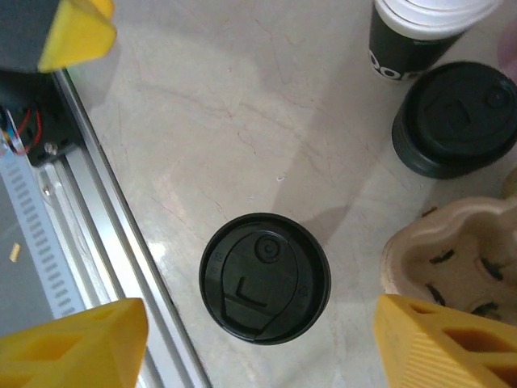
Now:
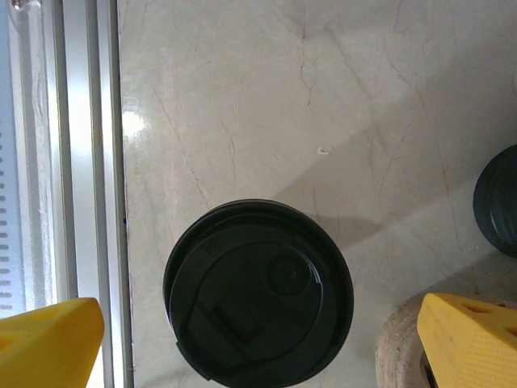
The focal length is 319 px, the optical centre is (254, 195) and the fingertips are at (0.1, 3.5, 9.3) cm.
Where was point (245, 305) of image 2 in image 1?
[253, 281]
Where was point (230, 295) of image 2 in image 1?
[242, 279]
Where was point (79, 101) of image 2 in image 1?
[106, 231]
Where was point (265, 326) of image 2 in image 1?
[270, 288]
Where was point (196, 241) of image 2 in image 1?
[207, 260]
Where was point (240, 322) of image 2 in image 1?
[255, 293]
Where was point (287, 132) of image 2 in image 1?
[250, 178]
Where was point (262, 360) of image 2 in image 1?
[279, 310]
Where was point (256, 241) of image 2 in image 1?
[240, 238]
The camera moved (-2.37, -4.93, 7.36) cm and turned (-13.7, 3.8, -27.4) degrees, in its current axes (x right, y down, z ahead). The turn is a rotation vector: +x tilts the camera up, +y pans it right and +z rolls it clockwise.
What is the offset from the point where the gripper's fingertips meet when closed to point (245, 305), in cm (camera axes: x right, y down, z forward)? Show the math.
In image 1: (253, 281)
Lens distortion: small
Corrected for the turn = (253, 281) rotated by (13.7, -3.8, 27.4) degrees = (212, 191)
Shift in y = 191 - 305 = -114 px
Pixels from centre = 191 - 195 = -4 px
Depth = (focal length × move down - pixels from centre × move ahead) / shift = (319 × (-4.93) - (-4) × 7.36) / (-114) = (-1572.67 - (-29.44)) / (-114) = -1543.23 / (-114) = 13.5 cm
Right of the camera = (x - centre x) × depth / focal length = (245 - 254) × 13.5 / 319 = -0.4 cm
Down from the camera = (y - centre y) × depth / focal length = (305 - 195) × 13.5 / 319 = 4.7 cm
Offset = (right, down, depth) - fingertips = (-0.4, 4.7, 13.5) - (0.1, 3.5, 9.3) = (-0.5, 1.2, 4.2) cm
Would closing now pinch that exact spot? no
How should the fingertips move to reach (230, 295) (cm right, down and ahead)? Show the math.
In image 1: (242, 279)
Lens distortion: small
Corrected for the turn = (242, 279) rotated by (13.7, -3.8, 27.4) degrees = (203, 185)
Shift in y = 185 - 295 = -110 px
Pixels from centre = 185 - 195 = -10 px
Depth = (focal length × move down - pixels from centre × move ahead) / shift = (319 × (-4.93) - (-10) × 7.36) / (-110) = (-1572.67 - (-73.6)) / (-110) = -1499.07 / (-110) = 13.6 cm
Right of the camera = (x - centre x) × depth / focal length = (230 - 254) × 13.6 / 319 = -1.0 cm
Down from the camera = (y - centre y) × depth / focal length = (295 - 195) × 13.6 / 319 = 4.3 cm
Offset = (right, down, depth) - fingertips = (-1.0, 4.3, 13.6) - (0.1, 3.5, 9.3) = (-1.1, 0.8, 4.3) cm
Would closing now pinch that exact spot? no
